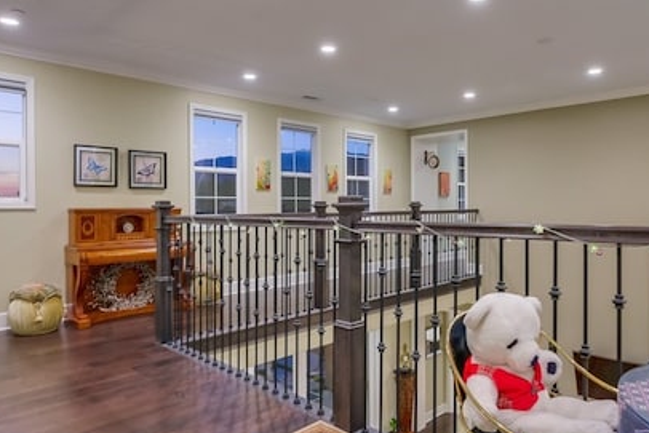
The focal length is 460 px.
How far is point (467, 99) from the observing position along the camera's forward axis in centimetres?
650

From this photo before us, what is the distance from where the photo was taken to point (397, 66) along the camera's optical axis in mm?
4964

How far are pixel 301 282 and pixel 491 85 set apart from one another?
3.57 metres

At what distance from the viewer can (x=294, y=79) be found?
555 cm

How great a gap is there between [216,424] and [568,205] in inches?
229

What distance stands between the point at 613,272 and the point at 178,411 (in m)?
5.59

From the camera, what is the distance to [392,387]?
23.6ft

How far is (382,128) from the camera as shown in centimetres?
797

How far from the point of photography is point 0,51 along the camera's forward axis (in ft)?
14.7

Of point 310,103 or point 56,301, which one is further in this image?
point 310,103

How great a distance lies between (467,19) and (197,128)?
351 cm

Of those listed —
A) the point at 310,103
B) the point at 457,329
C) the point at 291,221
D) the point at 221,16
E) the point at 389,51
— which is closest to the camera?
the point at 457,329

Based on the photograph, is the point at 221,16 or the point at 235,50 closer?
the point at 221,16

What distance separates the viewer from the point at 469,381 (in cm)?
137

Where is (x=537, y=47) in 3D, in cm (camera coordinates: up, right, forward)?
(165, 209, 425)

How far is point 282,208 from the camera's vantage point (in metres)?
6.59

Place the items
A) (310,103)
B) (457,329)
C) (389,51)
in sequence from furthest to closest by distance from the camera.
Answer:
1. (310,103)
2. (389,51)
3. (457,329)

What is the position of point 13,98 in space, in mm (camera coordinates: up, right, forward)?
(1138, -2950, 4643)

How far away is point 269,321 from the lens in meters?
4.14

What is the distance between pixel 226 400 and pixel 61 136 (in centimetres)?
345

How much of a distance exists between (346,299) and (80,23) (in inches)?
133

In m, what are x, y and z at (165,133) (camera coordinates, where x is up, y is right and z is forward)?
(0.97, -1.81, 5.46)

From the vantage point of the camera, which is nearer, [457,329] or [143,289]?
[457,329]
